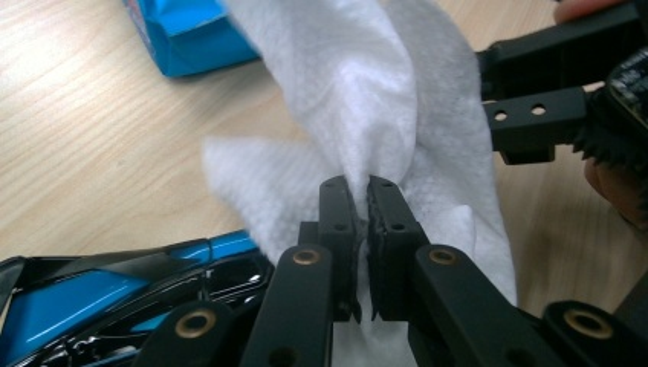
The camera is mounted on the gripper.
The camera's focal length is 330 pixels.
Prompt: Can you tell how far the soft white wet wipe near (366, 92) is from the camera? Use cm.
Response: 9.9

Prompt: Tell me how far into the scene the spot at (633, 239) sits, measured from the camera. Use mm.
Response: 154

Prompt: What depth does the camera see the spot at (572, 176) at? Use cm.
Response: 17.1

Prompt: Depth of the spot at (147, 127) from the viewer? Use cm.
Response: 16.0

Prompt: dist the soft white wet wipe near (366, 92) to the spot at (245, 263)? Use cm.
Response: 6.3

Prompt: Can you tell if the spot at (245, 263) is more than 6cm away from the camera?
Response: yes

